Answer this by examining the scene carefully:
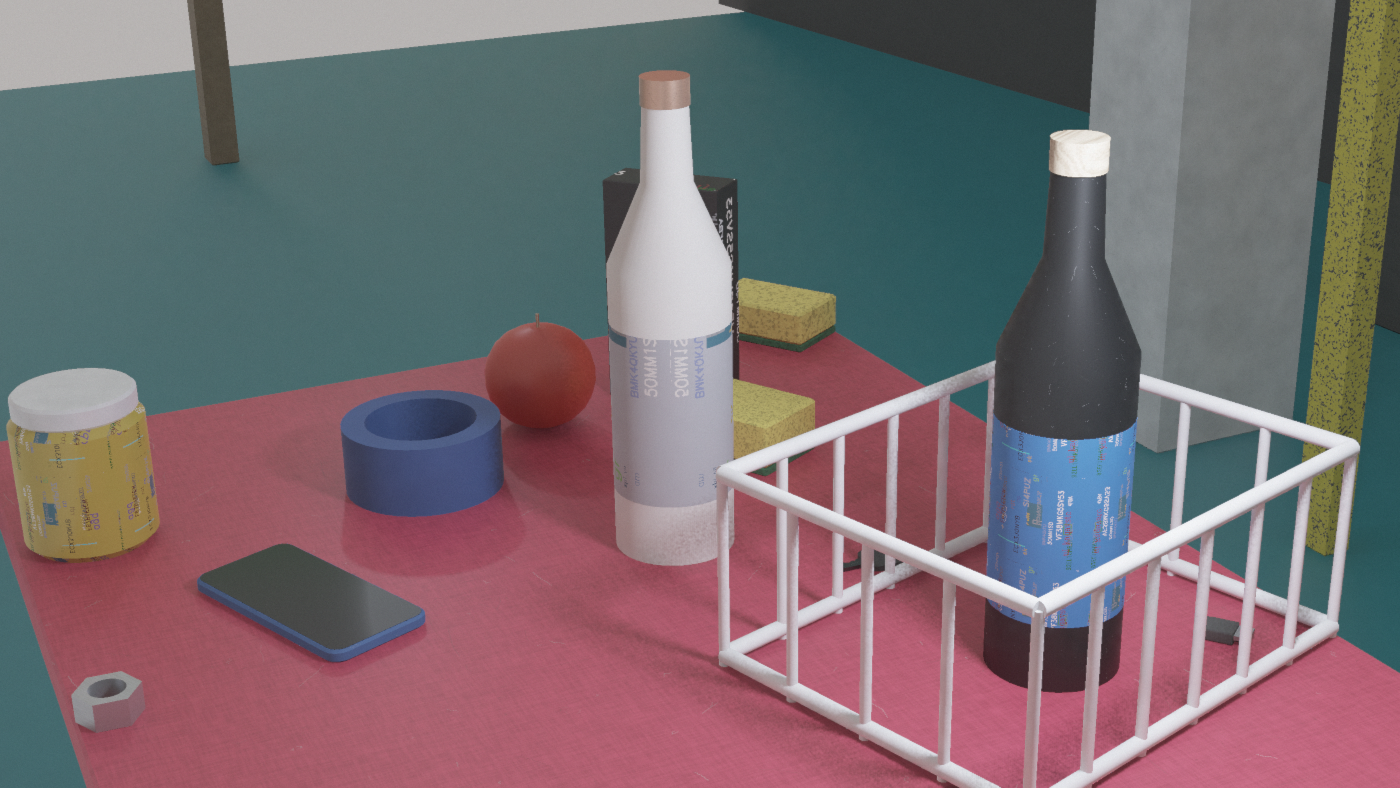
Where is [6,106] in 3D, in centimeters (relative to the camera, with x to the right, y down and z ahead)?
(-184.7, -76.6, 516.3)

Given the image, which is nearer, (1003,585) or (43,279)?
(1003,585)

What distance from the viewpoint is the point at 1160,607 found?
1149 millimetres

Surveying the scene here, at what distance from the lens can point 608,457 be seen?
4.501ft

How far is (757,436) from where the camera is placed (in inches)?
52.28

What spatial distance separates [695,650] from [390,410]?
0.34m

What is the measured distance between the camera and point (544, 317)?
350.0cm

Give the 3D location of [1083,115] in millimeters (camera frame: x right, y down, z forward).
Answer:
(962, -699, 4864)

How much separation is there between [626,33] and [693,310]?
4922mm

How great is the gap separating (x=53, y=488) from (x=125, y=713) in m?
0.22

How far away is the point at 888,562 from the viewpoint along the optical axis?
1171 millimetres

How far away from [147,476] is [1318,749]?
0.73m

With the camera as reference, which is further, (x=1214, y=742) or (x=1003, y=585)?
(x=1214, y=742)

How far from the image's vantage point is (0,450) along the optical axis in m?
1.40

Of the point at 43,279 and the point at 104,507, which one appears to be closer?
the point at 104,507

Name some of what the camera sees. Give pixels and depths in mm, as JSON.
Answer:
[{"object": "sponge", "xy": [784, 315], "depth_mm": 1559}, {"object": "bottle", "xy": [669, 346], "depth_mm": 1158}]

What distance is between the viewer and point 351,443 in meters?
1.29

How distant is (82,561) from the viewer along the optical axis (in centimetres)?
122.8
